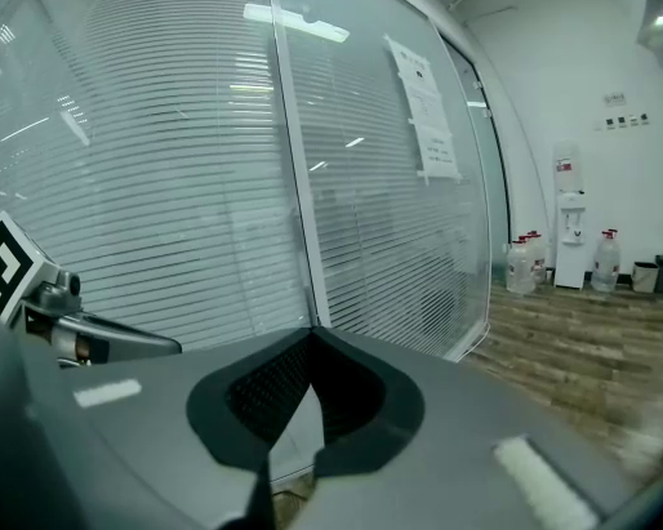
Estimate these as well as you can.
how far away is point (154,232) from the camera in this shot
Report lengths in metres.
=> 0.311 m.
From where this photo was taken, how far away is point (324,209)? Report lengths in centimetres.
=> 50.4 cm.
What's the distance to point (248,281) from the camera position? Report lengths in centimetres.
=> 44.0 cm.
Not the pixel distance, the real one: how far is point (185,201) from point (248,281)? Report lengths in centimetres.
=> 23.2 cm.
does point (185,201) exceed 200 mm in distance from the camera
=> Yep.
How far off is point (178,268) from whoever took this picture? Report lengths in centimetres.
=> 35.2 cm.
